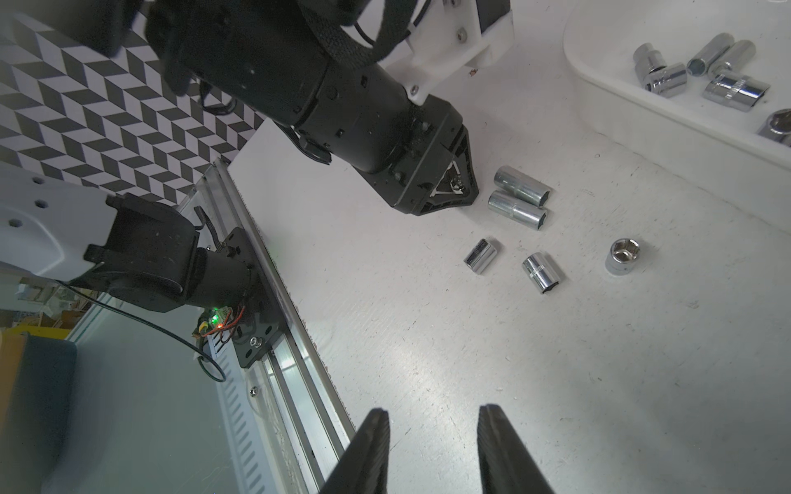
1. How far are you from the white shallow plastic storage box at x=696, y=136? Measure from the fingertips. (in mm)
194 millimeters
